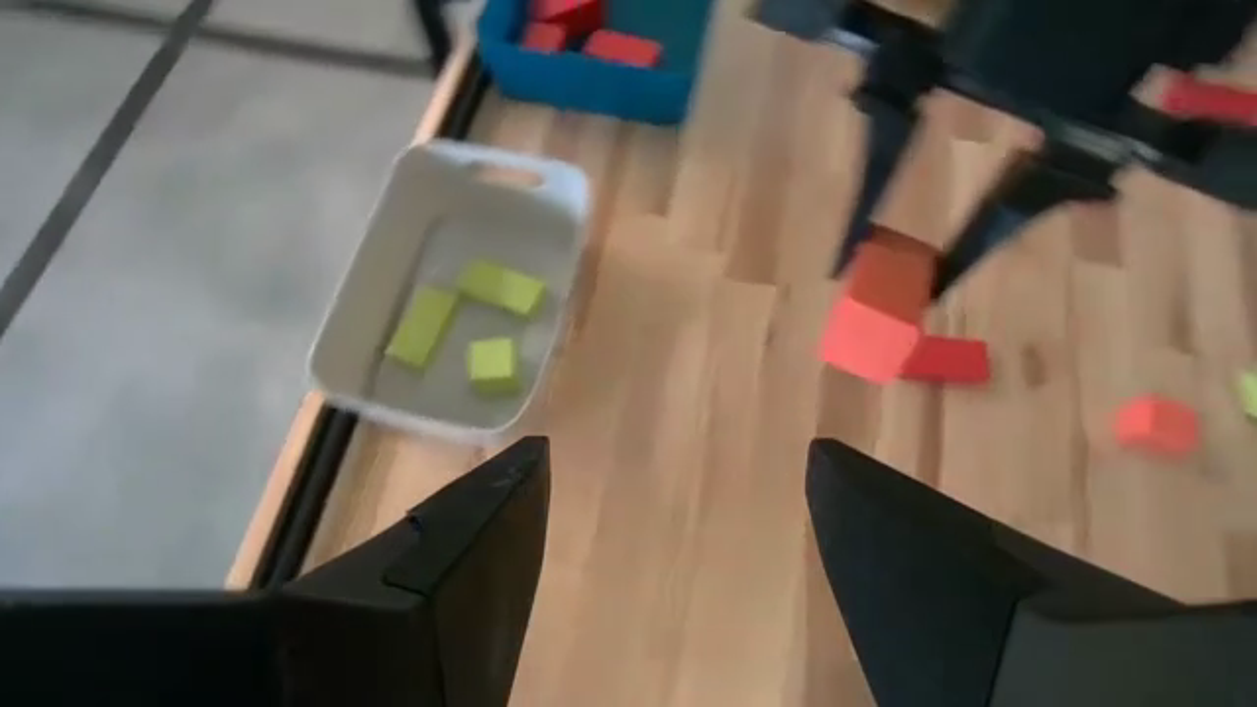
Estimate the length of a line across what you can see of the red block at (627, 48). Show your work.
True span ≈ 6.8 cm
Edge pixels: (587, 40), (660, 56)
Apparent span = √((660 − 587)² + (56 − 40)²) = 75 px
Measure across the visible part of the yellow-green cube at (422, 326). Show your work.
True span ≈ 5.9 cm
Edge pixels: (405, 361), (441, 289)
Apparent span = √((441 − 405)² + (361 − 289)²) = 80 px
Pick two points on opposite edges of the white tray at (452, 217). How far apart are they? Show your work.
True span ≈ 14.9 cm
Edge pixels: (360, 245), (561, 330)
Apparent span = √((561 − 360)² + (330 − 245)²) = 218 px
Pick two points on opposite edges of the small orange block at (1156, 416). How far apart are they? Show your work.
True span ≈ 3.6 cm
Edge pixels: (1156, 397), (1156, 452)
Apparent span = 452 − 397 = 55 px
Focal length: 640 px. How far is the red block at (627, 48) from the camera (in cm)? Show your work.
Distance from the camera = focal length × true span / apparent span = 640 × 6.8 / 75 = 58.0 cm
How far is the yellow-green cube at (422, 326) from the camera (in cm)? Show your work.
Distance from the camera = focal length × true span / apparent span = 640 × 5.9 / 80 = 47.2 cm
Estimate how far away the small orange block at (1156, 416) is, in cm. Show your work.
Distance from the camera = focal length × true span / apparent span = 640 × 3.6 / 55 = 41.9 cm
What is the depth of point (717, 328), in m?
0.476
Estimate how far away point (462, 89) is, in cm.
55.0
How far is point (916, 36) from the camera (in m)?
0.233
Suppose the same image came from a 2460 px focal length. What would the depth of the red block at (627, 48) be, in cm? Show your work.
Distance from the camera = focal length × true span / apparent span = 2460 × 6.8 / 75 = 223.0 cm
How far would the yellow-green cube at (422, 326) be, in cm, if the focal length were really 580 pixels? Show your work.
Distance from the camera = focal length × true span / apparent span = 580 × 5.9 / 80 = 42.8 cm
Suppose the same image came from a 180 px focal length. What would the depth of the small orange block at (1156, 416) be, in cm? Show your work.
Distance from the camera = focal length × true span / apparent span = 180 × 3.6 / 55 = 11.8 cm
